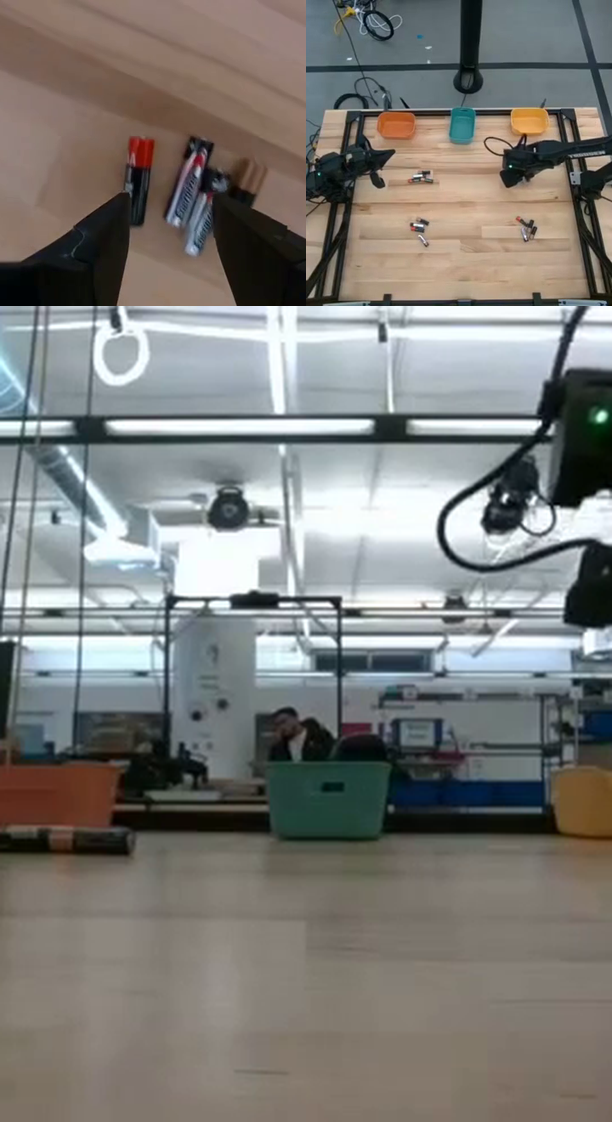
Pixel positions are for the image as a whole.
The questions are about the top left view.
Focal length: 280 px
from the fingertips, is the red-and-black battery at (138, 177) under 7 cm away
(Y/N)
Y
